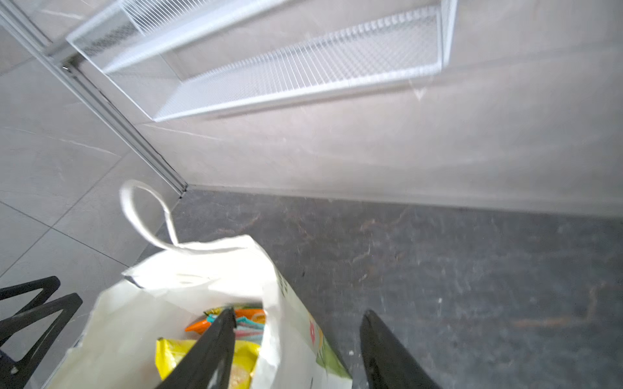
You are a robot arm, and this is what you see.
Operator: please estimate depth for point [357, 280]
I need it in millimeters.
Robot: 373 mm.
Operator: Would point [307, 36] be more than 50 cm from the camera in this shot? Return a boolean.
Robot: False
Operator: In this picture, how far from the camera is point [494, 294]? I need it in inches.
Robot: I'd say 11.8 in.
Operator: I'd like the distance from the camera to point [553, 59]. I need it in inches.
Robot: Estimated at 9.3 in.
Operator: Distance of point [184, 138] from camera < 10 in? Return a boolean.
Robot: False
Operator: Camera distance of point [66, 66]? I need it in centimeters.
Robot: Somewhere near 50.8 cm.
